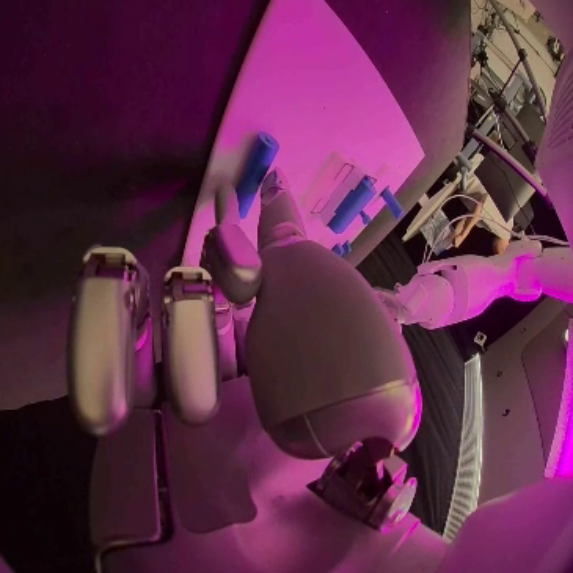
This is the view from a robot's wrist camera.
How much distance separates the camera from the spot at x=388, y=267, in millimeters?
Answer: About 1951 mm
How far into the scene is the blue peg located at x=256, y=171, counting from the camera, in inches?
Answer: About 4.5 in
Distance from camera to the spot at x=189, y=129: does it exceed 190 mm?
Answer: Nope
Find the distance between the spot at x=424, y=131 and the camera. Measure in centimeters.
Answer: About 24.3 cm
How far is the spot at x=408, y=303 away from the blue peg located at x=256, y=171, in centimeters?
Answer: About 39.2 cm
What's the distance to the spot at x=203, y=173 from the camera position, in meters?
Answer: About 0.115 m
